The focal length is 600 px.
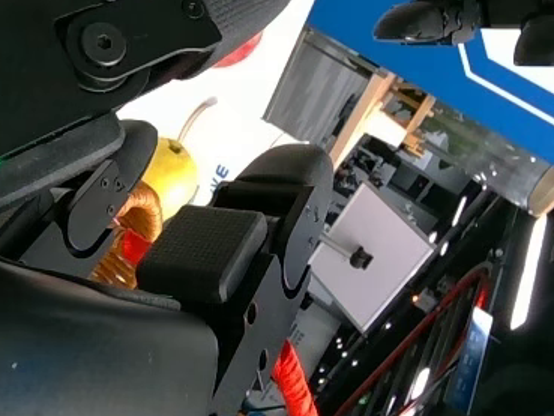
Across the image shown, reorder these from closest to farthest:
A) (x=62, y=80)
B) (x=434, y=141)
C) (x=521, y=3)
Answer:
(x=62, y=80), (x=521, y=3), (x=434, y=141)

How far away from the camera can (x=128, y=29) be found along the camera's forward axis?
0.083 meters

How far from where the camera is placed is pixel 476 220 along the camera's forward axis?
5.408m

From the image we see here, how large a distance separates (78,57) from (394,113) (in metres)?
1.673

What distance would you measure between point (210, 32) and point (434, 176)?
548.9 centimetres

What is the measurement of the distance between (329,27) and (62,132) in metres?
1.230

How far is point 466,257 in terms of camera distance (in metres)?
5.474

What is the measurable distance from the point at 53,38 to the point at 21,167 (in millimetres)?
18

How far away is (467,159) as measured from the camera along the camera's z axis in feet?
5.857

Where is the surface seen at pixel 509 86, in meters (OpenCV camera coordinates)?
(0.464, -0.245, 1.217)

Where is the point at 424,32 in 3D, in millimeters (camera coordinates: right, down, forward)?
(77, -93, 315)

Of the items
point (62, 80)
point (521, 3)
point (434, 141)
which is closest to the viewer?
point (62, 80)

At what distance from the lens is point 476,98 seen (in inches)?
49.55

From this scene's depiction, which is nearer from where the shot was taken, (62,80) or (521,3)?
(62,80)

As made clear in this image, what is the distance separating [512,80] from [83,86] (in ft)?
4.117

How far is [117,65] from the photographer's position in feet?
0.264

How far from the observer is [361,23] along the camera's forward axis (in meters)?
1.224

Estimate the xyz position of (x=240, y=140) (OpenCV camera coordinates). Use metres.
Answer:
(-0.032, -0.059, 0.512)

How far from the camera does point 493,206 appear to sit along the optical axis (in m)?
5.379

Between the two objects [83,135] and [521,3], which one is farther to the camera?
[521,3]

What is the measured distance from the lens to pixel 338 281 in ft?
6.302

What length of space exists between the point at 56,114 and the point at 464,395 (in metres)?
4.648

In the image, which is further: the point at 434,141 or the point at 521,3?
the point at 434,141
